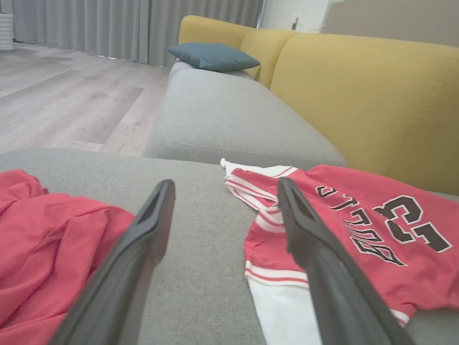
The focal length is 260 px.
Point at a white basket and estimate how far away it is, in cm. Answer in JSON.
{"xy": [0, 44], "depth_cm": 250.8}
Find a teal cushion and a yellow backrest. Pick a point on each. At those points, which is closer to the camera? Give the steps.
Teal cushion: at (216, 57), depth ≈ 162.4 cm
Yellow backrest: at (405, 102), depth ≈ 62.9 cm
Compare the depths: 62.9 < 162.4
Closer: yellow backrest
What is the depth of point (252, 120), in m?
0.779
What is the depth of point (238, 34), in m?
2.633
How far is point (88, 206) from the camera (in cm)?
21.5
